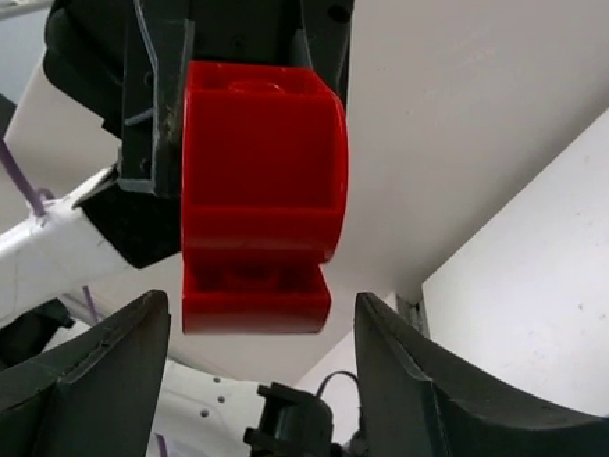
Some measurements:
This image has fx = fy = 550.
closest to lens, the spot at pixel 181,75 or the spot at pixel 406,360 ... the spot at pixel 406,360
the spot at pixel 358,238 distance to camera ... 711 mm
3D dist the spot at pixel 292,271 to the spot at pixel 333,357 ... 690 mm
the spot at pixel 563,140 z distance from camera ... 628 mm
